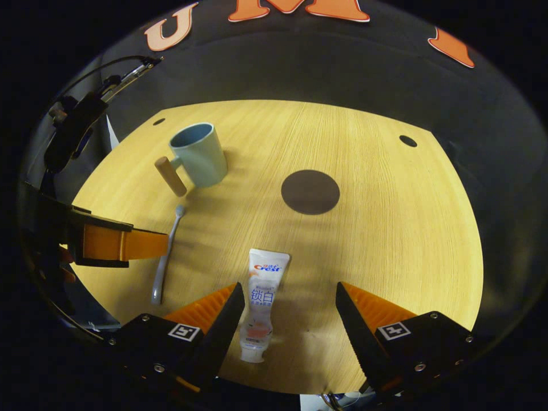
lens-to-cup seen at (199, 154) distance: 9 in.
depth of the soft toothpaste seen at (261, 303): 7 in.
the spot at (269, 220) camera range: 10 in.
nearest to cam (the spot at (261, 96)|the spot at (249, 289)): The spot at (249, 289).
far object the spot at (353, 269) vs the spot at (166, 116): The spot at (166, 116).
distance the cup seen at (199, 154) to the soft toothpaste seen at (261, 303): 9 in.
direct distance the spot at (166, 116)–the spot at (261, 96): 16 in.
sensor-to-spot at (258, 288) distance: 7 in.
